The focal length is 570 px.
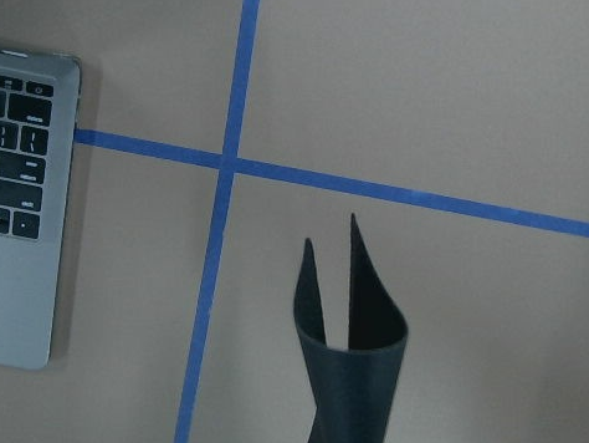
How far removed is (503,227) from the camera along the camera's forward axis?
0.37 meters

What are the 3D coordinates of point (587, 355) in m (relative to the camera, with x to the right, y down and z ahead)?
(0.203, 0.093, 0.393)

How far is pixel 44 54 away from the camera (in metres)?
0.36

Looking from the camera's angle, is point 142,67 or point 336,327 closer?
point 142,67

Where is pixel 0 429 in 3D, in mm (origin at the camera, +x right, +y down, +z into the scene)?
(-216, 153, 421)

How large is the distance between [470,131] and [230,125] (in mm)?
152

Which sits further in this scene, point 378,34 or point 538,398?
point 538,398

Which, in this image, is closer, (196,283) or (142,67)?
(142,67)

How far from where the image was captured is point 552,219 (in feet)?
1.22

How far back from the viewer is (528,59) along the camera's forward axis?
0.35m

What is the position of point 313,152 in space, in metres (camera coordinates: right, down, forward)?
(0.012, -0.044, 0.366)

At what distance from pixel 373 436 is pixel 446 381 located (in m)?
0.29

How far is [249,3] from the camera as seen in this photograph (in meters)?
0.35

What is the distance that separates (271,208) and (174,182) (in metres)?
0.07

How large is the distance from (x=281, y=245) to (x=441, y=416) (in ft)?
0.56

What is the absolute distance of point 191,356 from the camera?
401 mm

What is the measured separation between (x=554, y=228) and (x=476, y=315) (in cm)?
7.7

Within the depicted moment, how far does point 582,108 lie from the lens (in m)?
0.36

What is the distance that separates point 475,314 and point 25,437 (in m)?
0.34

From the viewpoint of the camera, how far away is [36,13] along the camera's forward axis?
13.91 inches

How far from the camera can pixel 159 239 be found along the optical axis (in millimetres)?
383
